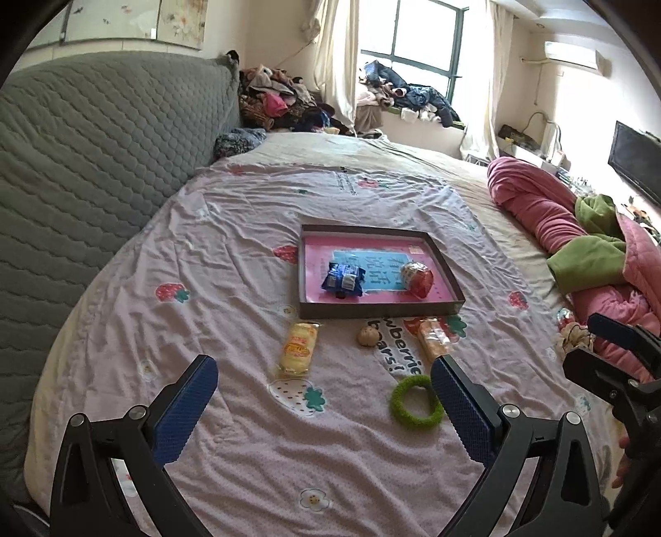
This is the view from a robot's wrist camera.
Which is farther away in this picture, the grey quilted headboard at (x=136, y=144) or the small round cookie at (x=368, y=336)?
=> grey quilted headboard
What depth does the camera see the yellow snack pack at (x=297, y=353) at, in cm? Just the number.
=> 33.1
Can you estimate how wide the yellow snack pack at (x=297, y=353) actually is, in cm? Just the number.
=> 3.9
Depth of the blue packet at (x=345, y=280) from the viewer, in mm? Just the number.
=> 440
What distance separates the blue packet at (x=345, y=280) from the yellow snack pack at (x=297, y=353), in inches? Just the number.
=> 6.4
